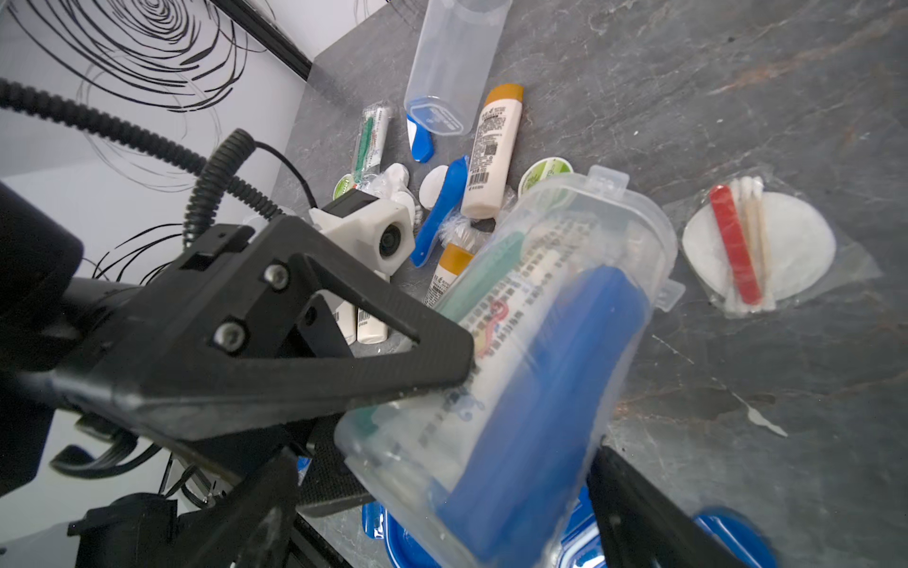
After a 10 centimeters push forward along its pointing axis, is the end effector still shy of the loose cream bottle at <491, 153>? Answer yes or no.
Yes
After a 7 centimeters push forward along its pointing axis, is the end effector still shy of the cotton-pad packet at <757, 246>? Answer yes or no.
Yes
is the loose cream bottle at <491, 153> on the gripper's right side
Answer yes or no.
Yes
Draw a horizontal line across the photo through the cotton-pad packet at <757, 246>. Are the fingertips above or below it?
Below
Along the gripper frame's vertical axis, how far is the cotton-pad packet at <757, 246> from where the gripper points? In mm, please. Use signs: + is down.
-28
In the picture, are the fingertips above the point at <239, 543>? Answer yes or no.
Yes
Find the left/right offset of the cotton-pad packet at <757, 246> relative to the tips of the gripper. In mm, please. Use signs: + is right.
167
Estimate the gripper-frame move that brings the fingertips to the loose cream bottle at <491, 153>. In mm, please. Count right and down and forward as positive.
(37, -59, 230)
